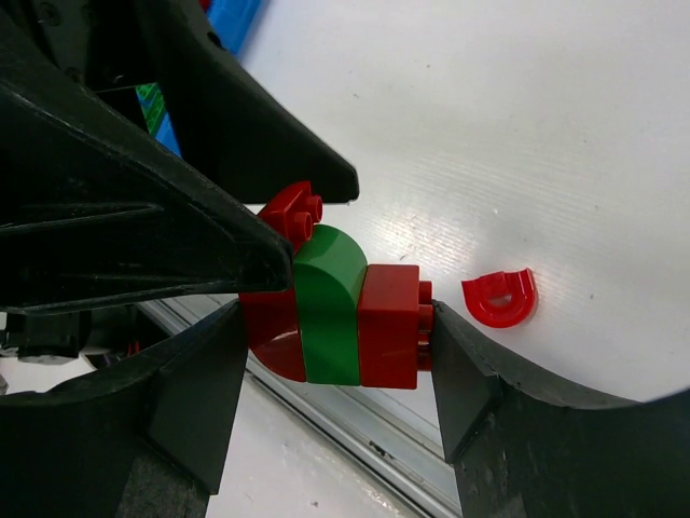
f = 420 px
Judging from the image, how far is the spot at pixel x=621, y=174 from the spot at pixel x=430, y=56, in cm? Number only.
19.8

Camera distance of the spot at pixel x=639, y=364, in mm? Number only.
262

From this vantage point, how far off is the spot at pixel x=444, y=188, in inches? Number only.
14.0

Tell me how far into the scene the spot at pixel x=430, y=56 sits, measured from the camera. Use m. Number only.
0.388

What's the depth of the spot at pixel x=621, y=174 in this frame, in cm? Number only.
28.8

